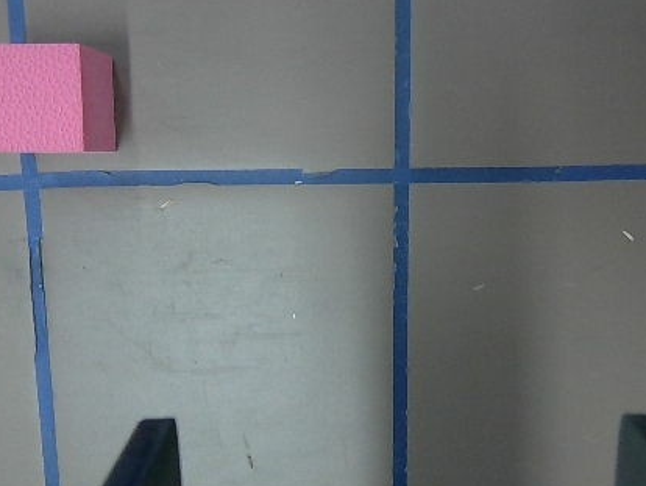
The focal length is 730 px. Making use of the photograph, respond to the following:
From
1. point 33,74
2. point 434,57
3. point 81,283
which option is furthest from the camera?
point 81,283

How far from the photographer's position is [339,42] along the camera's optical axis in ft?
1.51

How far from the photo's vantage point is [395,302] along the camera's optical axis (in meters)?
0.48

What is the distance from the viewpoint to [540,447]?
494 mm

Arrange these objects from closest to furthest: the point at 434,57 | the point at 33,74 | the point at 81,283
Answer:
the point at 33,74
the point at 434,57
the point at 81,283

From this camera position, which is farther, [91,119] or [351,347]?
[351,347]

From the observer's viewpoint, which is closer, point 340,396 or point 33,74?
point 33,74

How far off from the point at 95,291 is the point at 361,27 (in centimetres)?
24.3

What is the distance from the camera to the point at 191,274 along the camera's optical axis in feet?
1.59

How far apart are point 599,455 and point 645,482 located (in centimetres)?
40.2

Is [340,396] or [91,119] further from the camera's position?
[340,396]

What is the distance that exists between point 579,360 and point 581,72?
188mm

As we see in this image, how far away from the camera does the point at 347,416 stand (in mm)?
496

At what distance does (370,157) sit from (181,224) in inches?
5.14

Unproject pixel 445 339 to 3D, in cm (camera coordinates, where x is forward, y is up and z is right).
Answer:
(48.5, -6.5, 8.2)

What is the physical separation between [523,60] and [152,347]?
0.31 metres

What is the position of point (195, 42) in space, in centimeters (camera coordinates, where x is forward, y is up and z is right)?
(46.2, 12.5, -8.0)

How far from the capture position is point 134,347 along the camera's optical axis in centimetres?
49.4

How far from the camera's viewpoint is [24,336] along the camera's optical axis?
19.51 inches

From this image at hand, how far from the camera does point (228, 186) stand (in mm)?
475

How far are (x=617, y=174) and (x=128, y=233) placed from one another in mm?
319

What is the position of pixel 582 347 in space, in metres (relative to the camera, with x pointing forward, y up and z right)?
(0.482, -0.070, 0.174)

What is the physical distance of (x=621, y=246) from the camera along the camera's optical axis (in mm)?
471
